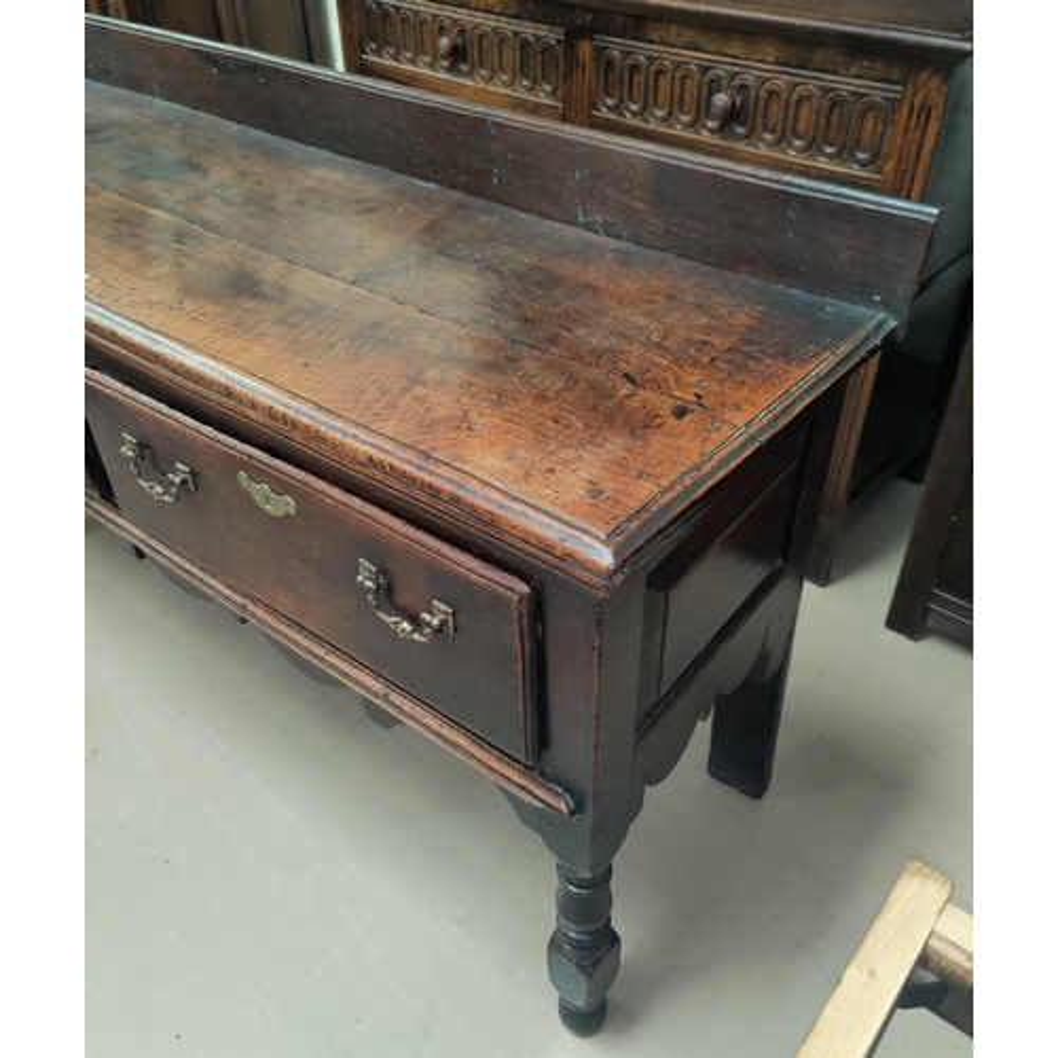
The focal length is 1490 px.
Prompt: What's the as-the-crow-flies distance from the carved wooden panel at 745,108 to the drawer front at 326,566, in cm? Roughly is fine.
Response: 97 centimeters.

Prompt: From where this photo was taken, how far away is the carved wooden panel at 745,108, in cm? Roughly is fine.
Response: 204 centimeters.

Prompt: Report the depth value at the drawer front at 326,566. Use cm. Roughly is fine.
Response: 149 centimeters.

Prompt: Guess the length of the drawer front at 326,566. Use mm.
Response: 529 millimeters.

